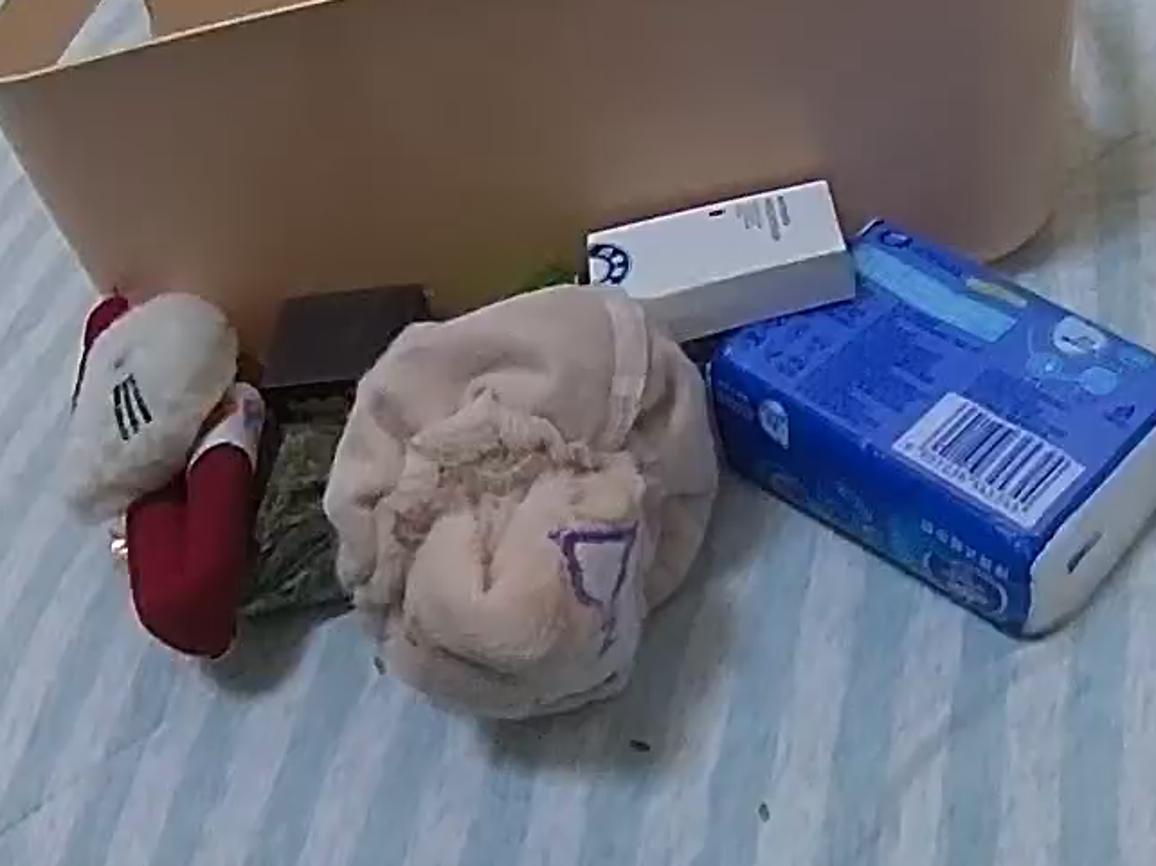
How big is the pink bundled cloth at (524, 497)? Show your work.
Actual span ≈ 8.0 cm
Endpoints: (487, 307), (565, 708)
Apparent span = sqrt((565 - 487)^2 + (708 - 307)^2) = 409 px
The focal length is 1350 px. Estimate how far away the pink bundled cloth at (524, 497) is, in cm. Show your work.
Depth = focal length * actual span / apparent span = 1350 * 8.0 / 409 = 26.4 cm
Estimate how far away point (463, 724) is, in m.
0.29
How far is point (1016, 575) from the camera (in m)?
0.27
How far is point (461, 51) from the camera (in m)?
0.28
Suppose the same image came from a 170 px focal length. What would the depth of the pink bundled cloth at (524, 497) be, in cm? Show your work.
Depth = focal length * actual span / apparent span = 170 * 8.0 / 409 = 3.3 cm
